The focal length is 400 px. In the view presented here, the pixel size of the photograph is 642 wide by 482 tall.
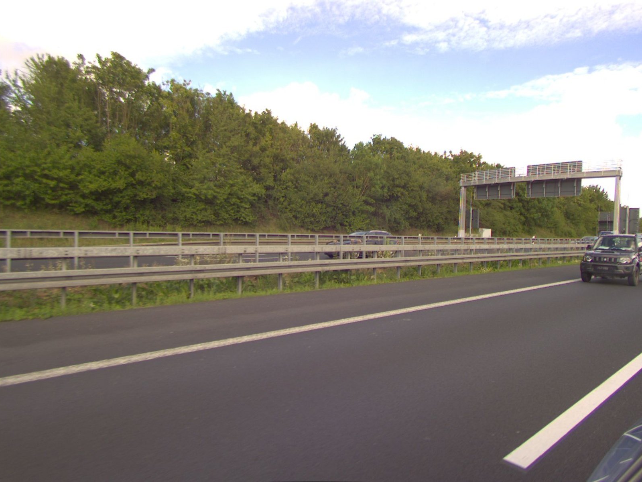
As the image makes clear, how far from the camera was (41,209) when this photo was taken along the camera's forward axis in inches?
1007

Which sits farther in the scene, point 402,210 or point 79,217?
point 402,210

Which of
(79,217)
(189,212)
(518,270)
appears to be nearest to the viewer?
(518,270)

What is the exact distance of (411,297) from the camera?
974cm

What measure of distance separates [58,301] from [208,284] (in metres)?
3.64

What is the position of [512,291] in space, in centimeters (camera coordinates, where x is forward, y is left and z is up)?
(1106, -529, -133)

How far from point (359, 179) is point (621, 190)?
977 inches

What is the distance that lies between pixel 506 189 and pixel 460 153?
22.0 meters

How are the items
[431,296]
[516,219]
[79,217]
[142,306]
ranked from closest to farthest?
1. [142,306]
2. [431,296]
3. [79,217]
4. [516,219]

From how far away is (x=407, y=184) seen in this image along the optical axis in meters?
49.4

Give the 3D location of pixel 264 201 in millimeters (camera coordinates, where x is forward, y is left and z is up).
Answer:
(38650, 5538, 3735)

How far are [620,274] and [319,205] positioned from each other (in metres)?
27.5

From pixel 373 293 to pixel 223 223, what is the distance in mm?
24962

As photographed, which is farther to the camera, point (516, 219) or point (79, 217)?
point (516, 219)

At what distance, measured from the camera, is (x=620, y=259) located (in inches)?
530

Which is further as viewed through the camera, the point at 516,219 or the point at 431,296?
the point at 516,219

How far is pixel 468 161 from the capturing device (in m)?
62.9

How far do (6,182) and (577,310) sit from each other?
94.0 feet

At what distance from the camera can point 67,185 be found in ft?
93.3

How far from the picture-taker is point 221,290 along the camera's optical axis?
1037 centimetres

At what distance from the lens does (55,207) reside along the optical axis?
85.6 feet

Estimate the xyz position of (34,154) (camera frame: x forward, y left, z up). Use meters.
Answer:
(23.40, 17.01, 4.93)

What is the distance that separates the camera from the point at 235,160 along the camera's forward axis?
37.0m
